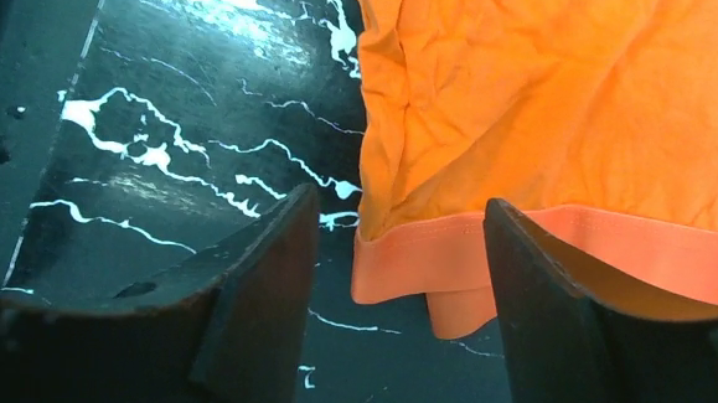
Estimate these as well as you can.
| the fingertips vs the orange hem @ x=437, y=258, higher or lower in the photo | Higher. |
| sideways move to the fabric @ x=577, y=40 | Right 6.2 centimeters. |
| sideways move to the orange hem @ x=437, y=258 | Right 1.5 centimeters. |
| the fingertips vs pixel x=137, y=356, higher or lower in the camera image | Higher. |
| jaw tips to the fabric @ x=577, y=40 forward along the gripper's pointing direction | 5.2 centimeters. |
